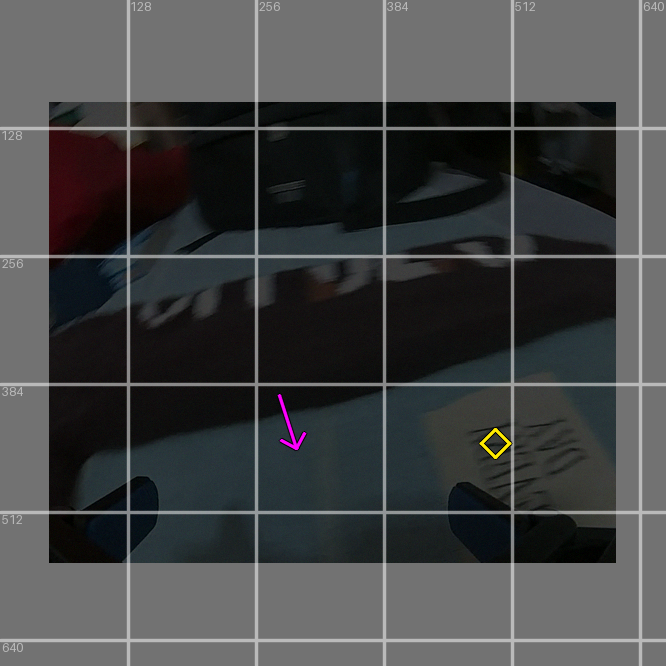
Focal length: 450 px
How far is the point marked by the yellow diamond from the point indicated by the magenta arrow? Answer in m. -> 0.097
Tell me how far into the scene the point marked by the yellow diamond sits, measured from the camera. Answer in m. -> 0.190
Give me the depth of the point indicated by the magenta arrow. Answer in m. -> 0.220
